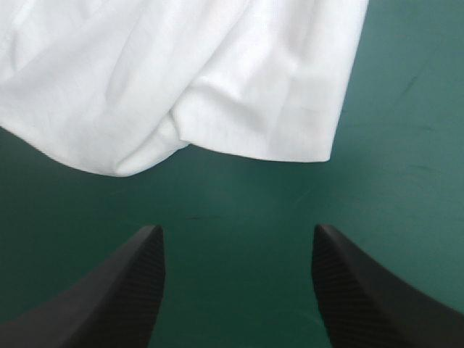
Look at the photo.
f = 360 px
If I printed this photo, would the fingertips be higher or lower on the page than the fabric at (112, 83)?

lower

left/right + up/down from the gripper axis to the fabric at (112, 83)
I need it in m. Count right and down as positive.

[-0.072, -0.039]

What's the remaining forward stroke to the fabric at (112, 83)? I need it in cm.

11.0

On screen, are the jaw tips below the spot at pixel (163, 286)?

no

